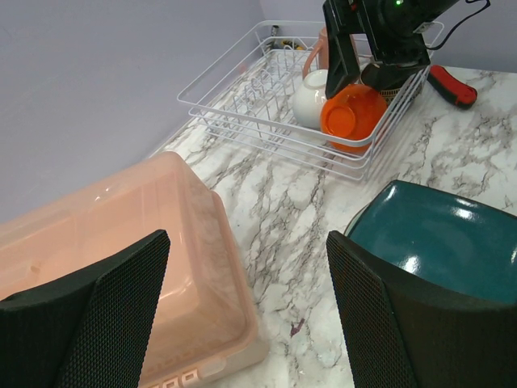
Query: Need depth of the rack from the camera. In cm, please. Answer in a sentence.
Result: The depth is 75.9 cm.
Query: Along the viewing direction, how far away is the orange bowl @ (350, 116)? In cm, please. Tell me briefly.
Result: Roughly 47.2 cm.
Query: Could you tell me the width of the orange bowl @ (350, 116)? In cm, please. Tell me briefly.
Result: Close to 8.1 cm.
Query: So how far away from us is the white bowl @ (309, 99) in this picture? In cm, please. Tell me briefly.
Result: Around 56.2 cm.
